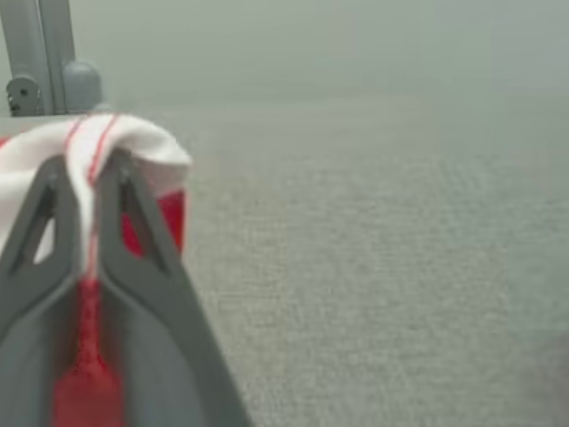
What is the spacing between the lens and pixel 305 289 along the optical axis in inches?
11.66

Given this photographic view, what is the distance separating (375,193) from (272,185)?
47mm

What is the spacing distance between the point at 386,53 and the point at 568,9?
6.29 inches

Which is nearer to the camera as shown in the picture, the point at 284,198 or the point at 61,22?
the point at 284,198

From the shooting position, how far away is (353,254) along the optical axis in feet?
1.04

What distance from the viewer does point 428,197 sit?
35.2 centimetres

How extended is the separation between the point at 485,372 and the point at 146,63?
502 mm

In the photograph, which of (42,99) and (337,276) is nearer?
(337,276)

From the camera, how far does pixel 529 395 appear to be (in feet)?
0.90

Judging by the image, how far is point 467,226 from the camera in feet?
1.11

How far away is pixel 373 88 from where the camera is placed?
740mm

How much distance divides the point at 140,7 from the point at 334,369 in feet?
1.57

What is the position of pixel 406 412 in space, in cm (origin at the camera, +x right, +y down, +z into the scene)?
(3.7, 6.5, 26.0)

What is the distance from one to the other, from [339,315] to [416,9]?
0.48m

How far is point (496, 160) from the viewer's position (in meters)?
0.38

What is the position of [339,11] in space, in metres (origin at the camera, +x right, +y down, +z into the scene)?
(0.053, -0.191, 0.681)

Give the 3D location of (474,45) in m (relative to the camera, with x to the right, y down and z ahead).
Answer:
(0.176, -0.163, 0.726)

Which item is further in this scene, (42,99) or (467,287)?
(42,99)

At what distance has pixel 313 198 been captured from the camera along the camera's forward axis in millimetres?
346

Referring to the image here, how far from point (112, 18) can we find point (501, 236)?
1.470 feet

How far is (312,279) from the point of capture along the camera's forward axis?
30.1cm
